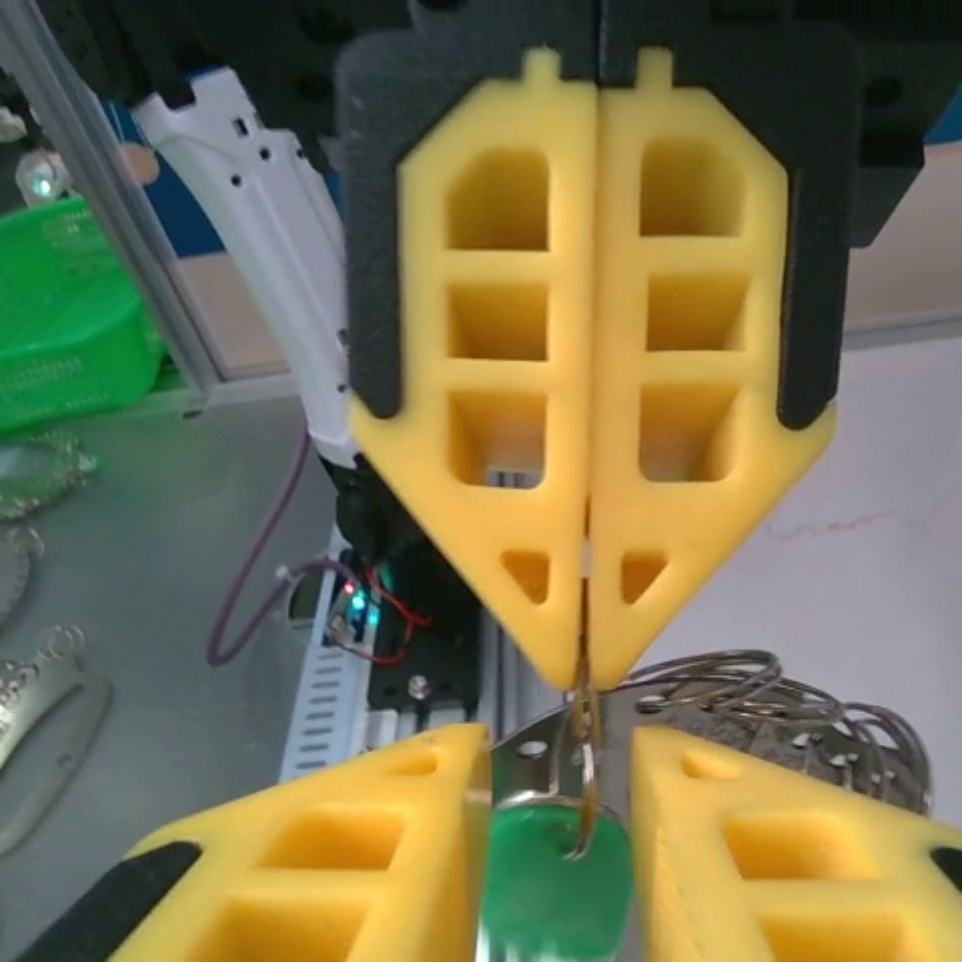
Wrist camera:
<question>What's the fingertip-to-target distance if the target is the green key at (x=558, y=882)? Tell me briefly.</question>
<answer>approx 0.027 m</answer>
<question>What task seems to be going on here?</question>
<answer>Two robot grippers seem to be handling a small item on a metal ring together.</answer>
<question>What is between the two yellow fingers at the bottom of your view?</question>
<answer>A flat green object</answer>
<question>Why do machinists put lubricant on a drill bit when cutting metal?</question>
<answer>It reduces friction and heat, which helps the bit cut cleanly and last longer.</answer>
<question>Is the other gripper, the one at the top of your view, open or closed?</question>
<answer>Nearly closed</answer>
